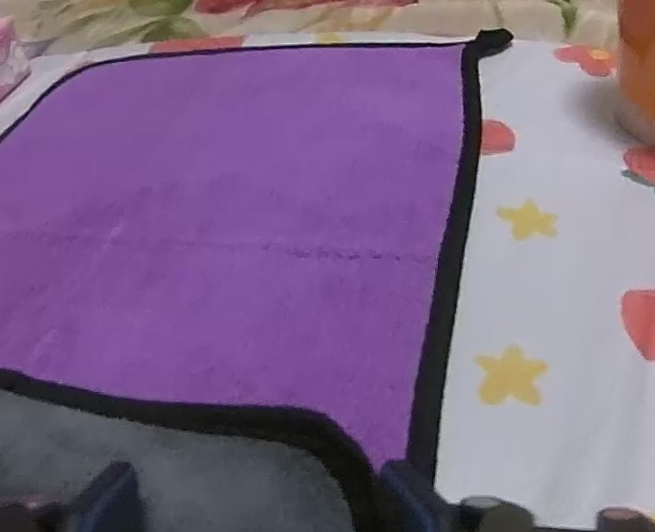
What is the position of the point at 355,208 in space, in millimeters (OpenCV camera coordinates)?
(12, -24, 267)

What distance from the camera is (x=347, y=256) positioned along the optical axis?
0.247 meters

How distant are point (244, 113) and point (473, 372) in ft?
0.661

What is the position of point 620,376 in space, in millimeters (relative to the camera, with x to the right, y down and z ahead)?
(99, 34, 195)

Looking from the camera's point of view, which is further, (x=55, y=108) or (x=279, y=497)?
(x=55, y=108)

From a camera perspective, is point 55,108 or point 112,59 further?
point 112,59

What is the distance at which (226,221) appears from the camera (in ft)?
0.892

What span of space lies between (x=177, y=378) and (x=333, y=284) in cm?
6.6

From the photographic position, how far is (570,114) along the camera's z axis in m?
0.314

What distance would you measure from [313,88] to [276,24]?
0.178 metres

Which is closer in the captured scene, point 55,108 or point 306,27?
point 55,108

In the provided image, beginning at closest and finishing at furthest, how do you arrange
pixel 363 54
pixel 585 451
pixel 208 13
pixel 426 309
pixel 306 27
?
pixel 585 451, pixel 426 309, pixel 363 54, pixel 306 27, pixel 208 13

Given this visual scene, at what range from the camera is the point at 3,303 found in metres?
0.253

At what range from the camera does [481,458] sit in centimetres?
18.0

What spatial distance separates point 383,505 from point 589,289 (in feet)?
0.458

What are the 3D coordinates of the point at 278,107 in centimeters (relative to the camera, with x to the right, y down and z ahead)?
(-2.5, -8.7, 34.0)

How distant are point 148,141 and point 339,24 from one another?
209mm

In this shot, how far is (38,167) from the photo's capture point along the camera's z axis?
0.333 meters

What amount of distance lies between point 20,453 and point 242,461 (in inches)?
2.97

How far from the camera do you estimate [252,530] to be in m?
0.149

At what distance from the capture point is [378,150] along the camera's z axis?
29.7 cm

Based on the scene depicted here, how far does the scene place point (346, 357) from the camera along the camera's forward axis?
0.691 feet

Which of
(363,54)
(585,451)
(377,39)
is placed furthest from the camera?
(377,39)
